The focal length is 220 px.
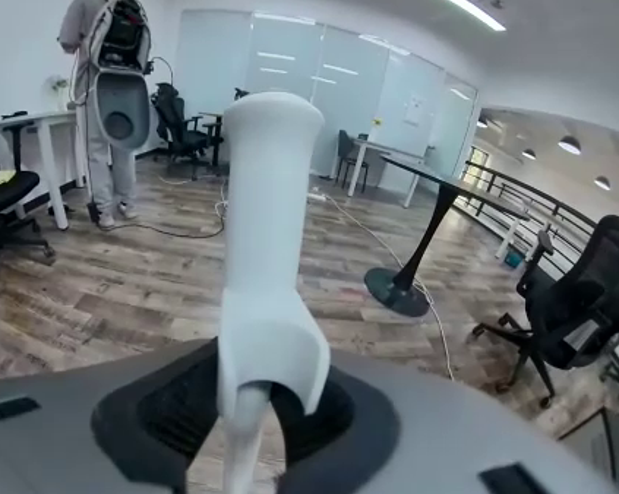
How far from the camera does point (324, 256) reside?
1.49 m

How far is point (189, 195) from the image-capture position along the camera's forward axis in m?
1.75

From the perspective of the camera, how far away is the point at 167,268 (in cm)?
95.9

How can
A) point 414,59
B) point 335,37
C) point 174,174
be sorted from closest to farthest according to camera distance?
1. point 174,174
2. point 335,37
3. point 414,59

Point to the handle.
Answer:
(267, 217)

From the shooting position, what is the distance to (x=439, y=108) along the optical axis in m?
3.43

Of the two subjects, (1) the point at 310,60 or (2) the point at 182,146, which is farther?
(1) the point at 310,60

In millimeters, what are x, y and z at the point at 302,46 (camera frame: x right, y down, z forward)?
(63, -2913, 2546)

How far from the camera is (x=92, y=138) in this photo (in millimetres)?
767

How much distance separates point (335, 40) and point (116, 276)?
155.25 inches

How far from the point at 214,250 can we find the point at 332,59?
10.998ft

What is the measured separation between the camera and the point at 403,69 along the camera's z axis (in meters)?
2.97

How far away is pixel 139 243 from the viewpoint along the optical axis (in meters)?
1.04

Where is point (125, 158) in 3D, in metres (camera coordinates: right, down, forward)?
(-1.146, -0.568, 1.016)

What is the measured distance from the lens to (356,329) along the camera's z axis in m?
1.02

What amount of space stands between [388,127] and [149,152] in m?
3.93

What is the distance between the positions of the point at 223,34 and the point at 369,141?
2638 mm

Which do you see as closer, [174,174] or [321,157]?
[174,174]
